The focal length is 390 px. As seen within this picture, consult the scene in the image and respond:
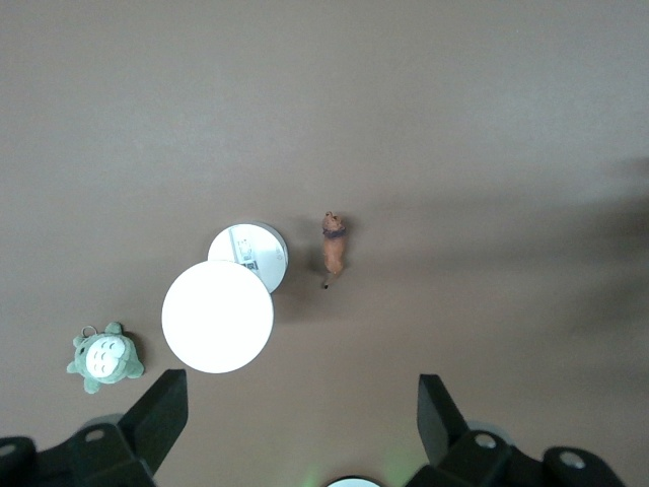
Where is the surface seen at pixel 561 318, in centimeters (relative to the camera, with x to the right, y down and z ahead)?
(38.6, 11.6, 64.4)

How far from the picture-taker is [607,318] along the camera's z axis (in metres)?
0.644

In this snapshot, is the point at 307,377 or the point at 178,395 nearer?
the point at 178,395

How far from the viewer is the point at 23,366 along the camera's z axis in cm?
66.1

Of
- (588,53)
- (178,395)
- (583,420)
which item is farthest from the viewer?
(583,420)

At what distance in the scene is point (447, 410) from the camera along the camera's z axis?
0.122 metres

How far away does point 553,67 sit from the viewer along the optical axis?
1.852 ft

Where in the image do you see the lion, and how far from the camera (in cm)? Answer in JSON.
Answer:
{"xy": [333, 249], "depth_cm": 56.1}

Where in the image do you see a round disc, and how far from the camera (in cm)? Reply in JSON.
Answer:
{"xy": [218, 316], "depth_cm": 41.2}

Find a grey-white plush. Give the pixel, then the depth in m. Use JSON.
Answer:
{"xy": [105, 358], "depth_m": 0.594}

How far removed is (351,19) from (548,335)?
583mm

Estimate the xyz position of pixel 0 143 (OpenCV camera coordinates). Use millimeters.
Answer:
(-491, -156, 586)

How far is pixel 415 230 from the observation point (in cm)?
61.4

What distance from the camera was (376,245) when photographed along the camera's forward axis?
2.031 ft

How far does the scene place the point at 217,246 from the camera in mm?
584

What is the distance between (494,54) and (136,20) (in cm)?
51.3

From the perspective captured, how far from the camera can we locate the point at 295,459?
0.699 metres

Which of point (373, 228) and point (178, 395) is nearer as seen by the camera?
point (178, 395)

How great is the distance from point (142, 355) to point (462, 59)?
0.686 metres

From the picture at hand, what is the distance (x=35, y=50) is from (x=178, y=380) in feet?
2.114
